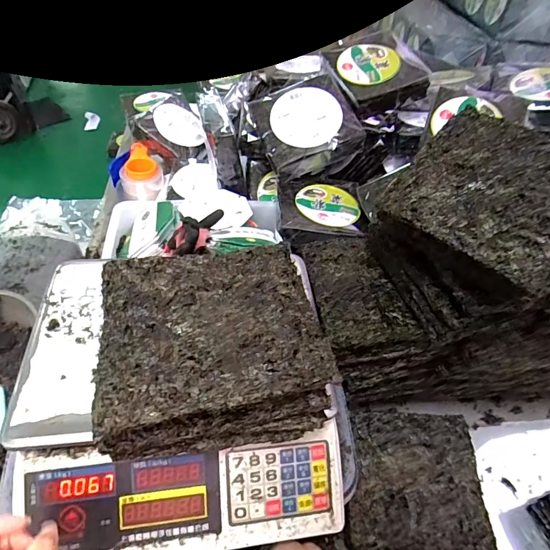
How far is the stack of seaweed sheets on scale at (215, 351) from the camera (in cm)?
38.8
